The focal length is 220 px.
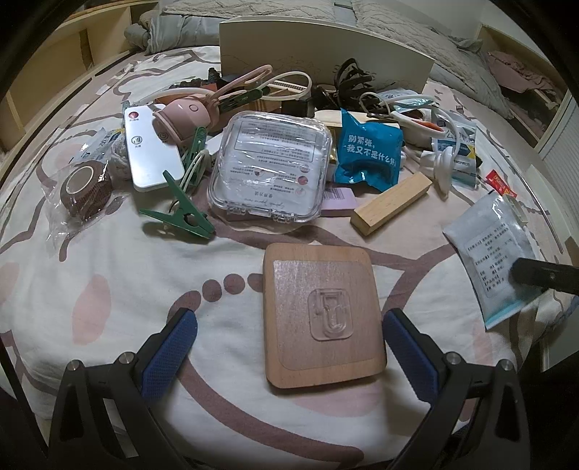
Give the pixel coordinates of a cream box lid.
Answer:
[326,51]

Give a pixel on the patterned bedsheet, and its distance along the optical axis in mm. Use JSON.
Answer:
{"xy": [109, 282], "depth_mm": 101}

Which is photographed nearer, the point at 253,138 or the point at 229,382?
the point at 229,382

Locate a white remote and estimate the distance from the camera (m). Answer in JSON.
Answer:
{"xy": [150, 152], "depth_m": 0.126}

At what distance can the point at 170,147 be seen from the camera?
13.7 cm

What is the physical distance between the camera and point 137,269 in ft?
0.364

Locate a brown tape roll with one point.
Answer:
[85,188]

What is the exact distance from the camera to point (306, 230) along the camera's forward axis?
0.144 m

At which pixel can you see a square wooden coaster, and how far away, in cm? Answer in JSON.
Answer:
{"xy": [322, 315], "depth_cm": 10.3}

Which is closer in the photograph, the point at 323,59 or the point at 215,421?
the point at 215,421

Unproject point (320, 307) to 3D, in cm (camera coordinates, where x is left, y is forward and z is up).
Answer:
(-1.6, 10.5, -2.9)

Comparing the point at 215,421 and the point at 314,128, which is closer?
the point at 215,421

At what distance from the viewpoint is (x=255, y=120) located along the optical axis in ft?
0.441

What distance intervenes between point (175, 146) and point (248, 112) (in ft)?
0.197

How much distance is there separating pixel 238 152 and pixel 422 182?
0.510 ft

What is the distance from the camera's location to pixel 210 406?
83 mm

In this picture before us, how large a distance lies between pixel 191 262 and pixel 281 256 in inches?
2.09

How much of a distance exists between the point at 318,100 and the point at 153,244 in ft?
0.701

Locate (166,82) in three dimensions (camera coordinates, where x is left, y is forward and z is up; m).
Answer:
(0.222, 0.276, 0.303)

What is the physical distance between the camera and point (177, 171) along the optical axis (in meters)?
0.135

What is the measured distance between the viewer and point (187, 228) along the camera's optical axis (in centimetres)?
12.2

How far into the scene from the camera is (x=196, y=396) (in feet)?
0.276

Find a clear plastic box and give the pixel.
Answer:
[271, 163]
